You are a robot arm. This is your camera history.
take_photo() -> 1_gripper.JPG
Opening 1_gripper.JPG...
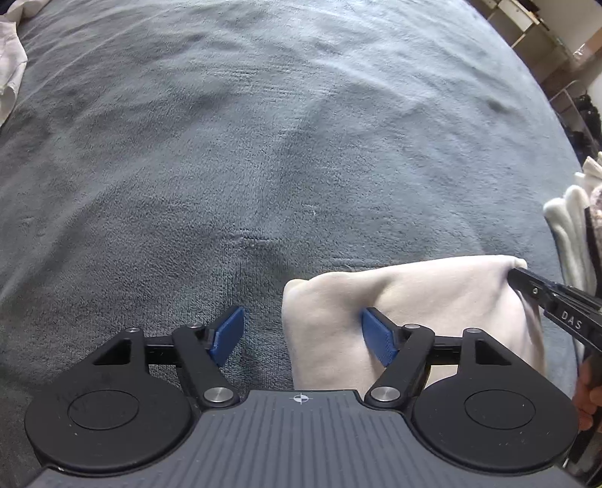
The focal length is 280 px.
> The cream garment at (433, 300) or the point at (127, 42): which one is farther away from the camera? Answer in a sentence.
Depth comparison of the cream garment at (433, 300) and the point at (127, 42): the farther is the point at (127, 42).
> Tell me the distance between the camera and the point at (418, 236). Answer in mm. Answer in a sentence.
The distance between the lens and the point at (418, 236) is 209 mm.
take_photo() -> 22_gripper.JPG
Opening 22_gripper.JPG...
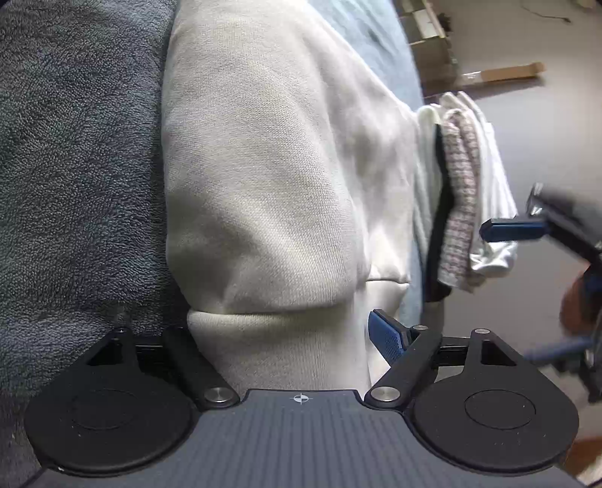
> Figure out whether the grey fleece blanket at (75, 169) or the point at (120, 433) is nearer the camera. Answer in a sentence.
Between the grey fleece blanket at (75, 169) and the point at (120, 433), the nearer to the camera turns out to be the point at (120, 433).
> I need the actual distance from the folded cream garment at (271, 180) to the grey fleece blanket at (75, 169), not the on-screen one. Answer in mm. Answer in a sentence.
The estimated distance from the grey fleece blanket at (75, 169) to the folded cream garment at (271, 180) is 75 mm.
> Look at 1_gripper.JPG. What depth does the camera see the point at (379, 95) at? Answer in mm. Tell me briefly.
The point at (379, 95) sits 246 mm from the camera.
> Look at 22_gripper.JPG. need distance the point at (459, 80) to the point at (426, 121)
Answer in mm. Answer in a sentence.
As the crow flies, the point at (459, 80) to the point at (426, 121) is 1646 mm.
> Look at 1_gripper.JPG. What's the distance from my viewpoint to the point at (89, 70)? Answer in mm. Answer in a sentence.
The photo places the point at (89, 70) at a depth of 181 mm.
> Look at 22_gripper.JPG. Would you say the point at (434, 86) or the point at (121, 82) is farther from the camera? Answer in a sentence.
Of the point at (434, 86) and the point at (121, 82), the one farther from the camera is the point at (434, 86).
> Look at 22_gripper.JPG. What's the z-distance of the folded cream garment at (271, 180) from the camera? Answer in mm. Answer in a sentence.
The scene depth at the folded cream garment at (271, 180) is 95 mm.
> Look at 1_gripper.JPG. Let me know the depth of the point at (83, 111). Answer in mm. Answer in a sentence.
By my estimate, the point at (83, 111) is 170 mm from the camera.
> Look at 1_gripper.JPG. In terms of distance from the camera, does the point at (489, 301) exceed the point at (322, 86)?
no
